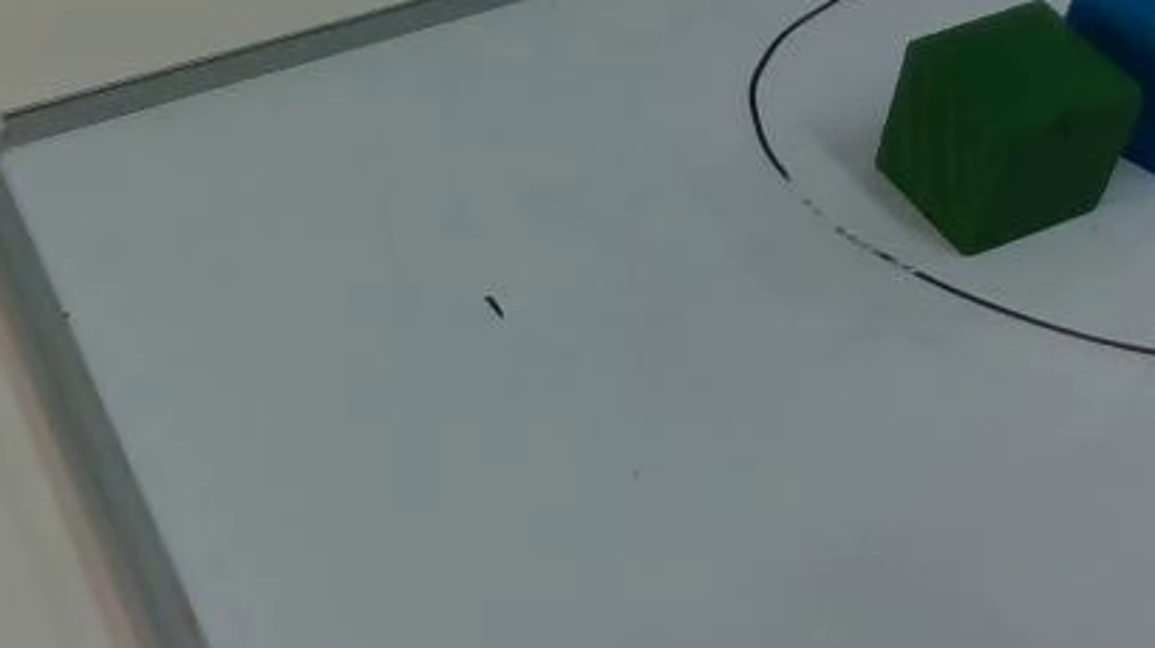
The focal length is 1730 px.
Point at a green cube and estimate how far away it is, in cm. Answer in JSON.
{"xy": [1012, 117], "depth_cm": 50.1}
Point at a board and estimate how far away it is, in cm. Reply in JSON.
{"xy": [610, 527], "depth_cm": 46.9}
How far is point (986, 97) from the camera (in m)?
0.507
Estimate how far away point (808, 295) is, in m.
0.527
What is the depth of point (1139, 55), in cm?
53.4
